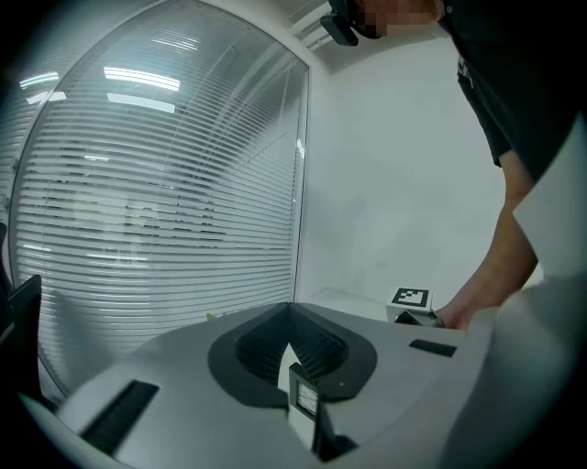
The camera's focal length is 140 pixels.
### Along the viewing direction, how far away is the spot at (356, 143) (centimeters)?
60.6 centimeters

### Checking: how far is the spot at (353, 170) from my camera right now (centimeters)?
61.5 centimeters

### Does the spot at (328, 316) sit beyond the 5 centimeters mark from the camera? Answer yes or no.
yes

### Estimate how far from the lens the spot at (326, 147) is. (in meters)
0.693 meters

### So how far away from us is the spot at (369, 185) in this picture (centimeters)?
57.8 centimeters

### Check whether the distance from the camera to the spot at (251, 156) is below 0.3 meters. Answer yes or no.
no

